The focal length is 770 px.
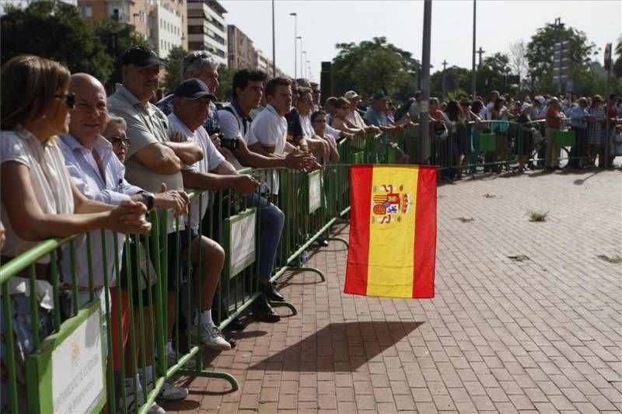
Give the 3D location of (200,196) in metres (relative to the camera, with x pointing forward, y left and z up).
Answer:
(4.80, 0.69, 0.07)

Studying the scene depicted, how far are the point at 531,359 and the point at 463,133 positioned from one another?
516 inches

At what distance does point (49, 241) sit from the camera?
2.66 metres

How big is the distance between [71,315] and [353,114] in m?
10.1

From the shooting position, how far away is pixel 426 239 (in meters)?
6.41

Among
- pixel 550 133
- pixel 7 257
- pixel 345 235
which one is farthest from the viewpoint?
pixel 550 133

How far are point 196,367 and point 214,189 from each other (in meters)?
1.15

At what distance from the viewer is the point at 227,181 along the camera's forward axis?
5.12 metres

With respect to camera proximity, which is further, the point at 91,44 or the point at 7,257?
the point at 91,44

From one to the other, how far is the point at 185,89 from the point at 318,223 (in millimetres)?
3943

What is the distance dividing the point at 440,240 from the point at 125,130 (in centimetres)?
632

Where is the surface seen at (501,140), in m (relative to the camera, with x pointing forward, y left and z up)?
(19.38, -4.81, 1.66)

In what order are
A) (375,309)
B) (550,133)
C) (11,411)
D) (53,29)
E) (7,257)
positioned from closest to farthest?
1. (11,411)
2. (7,257)
3. (375,309)
4. (550,133)
5. (53,29)

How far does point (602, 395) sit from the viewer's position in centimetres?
455

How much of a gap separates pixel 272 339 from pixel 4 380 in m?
3.44

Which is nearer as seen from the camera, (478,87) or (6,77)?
(6,77)

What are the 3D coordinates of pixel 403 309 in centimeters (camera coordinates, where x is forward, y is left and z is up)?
(666, -80, -89)

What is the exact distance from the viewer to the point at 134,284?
13.1 ft

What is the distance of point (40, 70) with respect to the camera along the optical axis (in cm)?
285

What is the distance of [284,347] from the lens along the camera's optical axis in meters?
5.59

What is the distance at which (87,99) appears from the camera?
12.1 feet

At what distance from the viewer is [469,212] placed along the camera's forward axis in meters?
12.6

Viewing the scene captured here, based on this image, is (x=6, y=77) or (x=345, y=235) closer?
(x=6, y=77)
